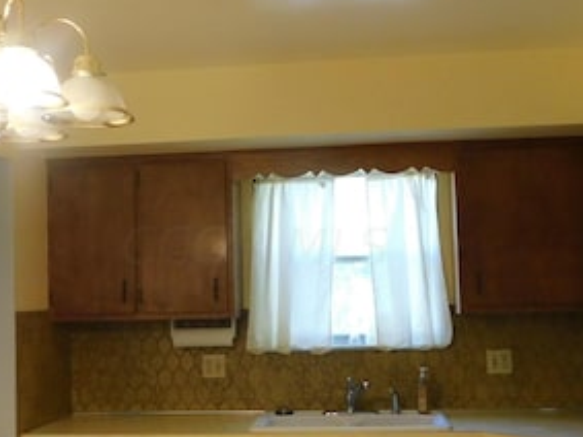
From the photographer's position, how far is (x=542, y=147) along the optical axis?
12.1ft

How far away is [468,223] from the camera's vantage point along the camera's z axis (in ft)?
12.1

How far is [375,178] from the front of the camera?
3892mm

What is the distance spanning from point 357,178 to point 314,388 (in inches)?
42.7

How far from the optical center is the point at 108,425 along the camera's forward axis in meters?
3.64

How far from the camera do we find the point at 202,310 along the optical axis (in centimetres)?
372

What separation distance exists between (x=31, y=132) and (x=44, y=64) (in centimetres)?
33

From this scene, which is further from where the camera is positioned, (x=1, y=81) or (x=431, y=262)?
(x=431, y=262)

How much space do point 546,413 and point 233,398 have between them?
1528mm

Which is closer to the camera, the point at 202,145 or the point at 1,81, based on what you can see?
the point at 1,81

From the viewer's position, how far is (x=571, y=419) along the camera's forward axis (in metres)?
3.55

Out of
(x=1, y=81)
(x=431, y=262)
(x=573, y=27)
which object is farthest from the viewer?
(x=431, y=262)

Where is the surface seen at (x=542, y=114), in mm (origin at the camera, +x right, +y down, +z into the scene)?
(1078, -445, 3441)

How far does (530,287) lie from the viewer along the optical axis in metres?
3.63

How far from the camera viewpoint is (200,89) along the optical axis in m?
3.55

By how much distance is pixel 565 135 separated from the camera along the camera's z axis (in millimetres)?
3646

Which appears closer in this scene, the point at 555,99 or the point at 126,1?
the point at 126,1

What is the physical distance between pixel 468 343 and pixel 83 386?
6.56ft

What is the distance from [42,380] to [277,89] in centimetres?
178

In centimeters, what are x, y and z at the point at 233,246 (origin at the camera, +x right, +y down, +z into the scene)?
(-28, 14, 377)

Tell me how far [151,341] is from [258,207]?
0.90m

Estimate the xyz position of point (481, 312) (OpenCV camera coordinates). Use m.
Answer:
(0.87, 0.44, 3.66)

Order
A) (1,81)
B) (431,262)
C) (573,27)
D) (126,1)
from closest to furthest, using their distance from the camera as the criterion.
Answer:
(1,81), (126,1), (573,27), (431,262)
